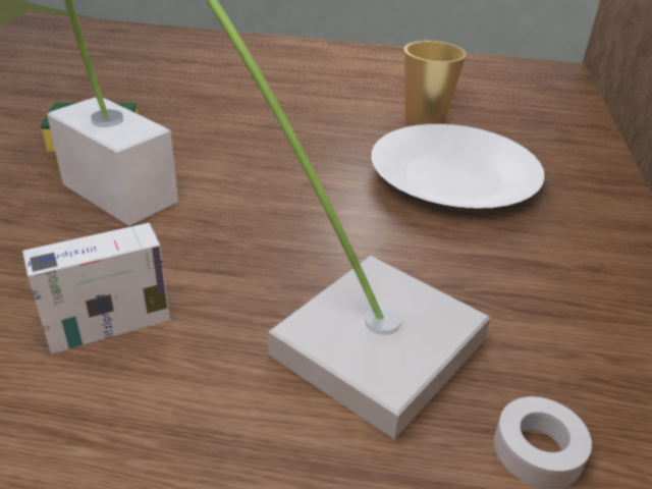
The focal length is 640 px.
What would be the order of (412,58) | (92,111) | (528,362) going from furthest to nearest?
1. (412,58)
2. (92,111)
3. (528,362)

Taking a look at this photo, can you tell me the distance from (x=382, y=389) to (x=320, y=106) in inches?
20.33

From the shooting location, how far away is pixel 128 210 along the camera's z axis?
0.599m

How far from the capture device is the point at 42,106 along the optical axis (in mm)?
817

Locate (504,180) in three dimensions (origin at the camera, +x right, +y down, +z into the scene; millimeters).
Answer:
(197, -70, 703)

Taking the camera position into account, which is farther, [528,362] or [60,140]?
[60,140]

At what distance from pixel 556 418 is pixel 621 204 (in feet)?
1.138

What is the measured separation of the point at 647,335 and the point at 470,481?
21.9 cm

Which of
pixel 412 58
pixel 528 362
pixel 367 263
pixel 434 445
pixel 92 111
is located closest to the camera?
pixel 434 445

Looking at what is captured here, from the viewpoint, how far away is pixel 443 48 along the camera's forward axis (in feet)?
2.668

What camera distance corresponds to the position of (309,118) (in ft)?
2.696

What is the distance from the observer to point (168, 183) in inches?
24.62

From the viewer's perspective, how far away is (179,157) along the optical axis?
0.724 metres

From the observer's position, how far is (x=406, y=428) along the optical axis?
0.433 m

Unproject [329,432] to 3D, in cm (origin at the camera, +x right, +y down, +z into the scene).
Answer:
(0.2, 12.6, 42.7)

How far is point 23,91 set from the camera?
2.797 feet

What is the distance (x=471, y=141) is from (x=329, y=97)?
8.73 inches

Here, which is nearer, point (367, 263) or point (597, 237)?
point (367, 263)

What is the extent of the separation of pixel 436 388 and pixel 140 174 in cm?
33.3

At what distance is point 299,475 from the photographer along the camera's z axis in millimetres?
400

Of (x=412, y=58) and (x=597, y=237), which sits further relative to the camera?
(x=412, y=58)

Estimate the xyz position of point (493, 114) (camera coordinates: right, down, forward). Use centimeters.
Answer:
(22.5, -17.5, 85.7)

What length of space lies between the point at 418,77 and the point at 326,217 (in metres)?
0.250
